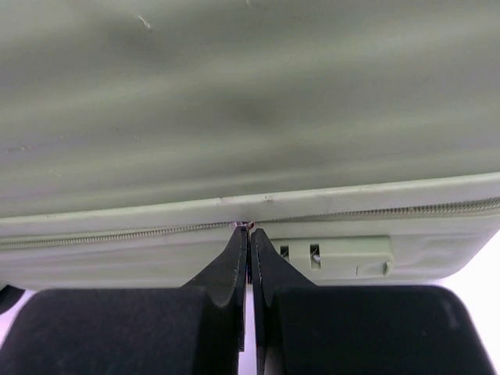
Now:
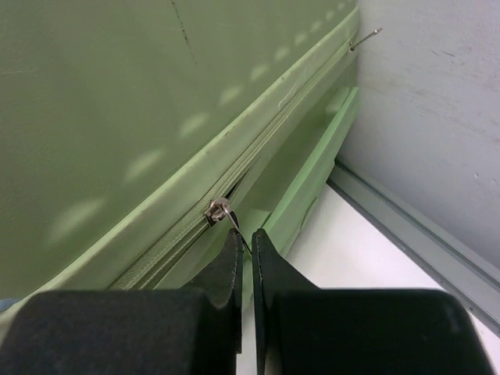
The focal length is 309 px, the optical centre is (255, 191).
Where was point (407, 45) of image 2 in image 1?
out of view
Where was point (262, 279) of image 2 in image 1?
on the gripper
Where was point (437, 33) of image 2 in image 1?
out of view
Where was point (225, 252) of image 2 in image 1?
on the gripper
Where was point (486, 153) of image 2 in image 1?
out of view
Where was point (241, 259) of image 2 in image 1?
on the gripper
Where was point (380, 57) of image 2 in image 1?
out of view
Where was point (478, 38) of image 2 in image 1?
out of view
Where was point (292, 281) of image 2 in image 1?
on the gripper
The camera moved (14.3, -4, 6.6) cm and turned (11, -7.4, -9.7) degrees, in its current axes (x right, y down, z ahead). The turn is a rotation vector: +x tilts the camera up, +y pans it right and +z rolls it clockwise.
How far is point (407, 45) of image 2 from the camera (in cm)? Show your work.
Same point in image 1: out of view, so can't triangulate
Depth ≈ 27.7 cm
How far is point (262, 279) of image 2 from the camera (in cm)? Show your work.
Same point in image 1: it moves with the camera, so can't triangulate
Depth ≈ 8.6 cm
